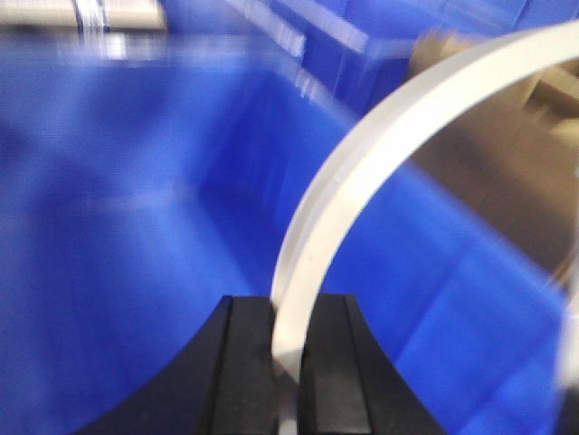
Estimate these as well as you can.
Any blue bin in view?

yes

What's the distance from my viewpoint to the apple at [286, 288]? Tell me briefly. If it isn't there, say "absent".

absent

Between the spot at [41, 225] and the spot at [45, 86], which is at greater depth? Use a full sentence.

Comparing the spot at [45, 86] and the spot at [41, 225], the more distant object is the spot at [41, 225].

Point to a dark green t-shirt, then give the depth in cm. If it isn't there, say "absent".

absent

Let me know the depth of the spot at [567, 224]. Use a full sentence.

From the viewpoint of this photo, the spot at [567, 224] is 37.9 cm away.

